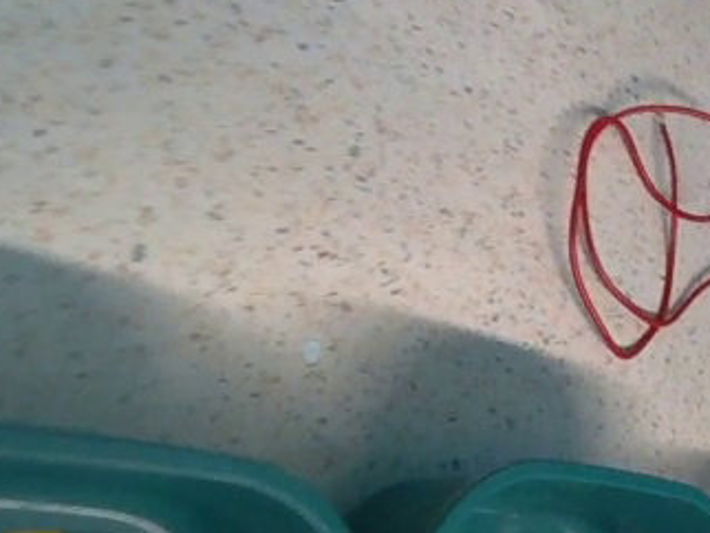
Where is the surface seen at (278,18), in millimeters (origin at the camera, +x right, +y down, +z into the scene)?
(-24, -82, 290)

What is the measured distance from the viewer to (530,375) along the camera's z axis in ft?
1.107

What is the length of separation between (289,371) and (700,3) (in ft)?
1.024

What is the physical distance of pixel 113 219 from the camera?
25.2 centimetres

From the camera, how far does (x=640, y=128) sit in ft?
1.298

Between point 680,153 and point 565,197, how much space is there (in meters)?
0.093

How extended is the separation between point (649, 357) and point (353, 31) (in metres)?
0.199

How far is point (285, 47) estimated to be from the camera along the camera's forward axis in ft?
0.952

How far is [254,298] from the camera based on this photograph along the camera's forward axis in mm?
274

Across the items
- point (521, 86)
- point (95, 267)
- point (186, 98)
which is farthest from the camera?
point (521, 86)

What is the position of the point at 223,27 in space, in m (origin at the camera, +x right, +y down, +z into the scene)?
(-0.041, -0.075, 0.278)

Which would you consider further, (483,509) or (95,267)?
(483,509)

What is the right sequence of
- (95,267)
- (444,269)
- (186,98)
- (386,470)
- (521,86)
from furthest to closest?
(521,86)
(444,269)
(386,470)
(186,98)
(95,267)

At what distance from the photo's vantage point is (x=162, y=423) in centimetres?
25.3

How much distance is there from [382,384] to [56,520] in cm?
11.2

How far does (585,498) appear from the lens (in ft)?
0.971

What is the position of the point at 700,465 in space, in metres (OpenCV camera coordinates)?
(0.166, 0.096, 0.395)

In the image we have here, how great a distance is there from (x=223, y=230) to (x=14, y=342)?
2.66 inches

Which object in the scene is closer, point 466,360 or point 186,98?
point 186,98

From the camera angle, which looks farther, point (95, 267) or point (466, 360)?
point (466, 360)

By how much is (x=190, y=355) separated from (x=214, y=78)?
0.283 feet

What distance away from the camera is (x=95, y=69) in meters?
0.253

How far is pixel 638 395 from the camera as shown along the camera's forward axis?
374 mm
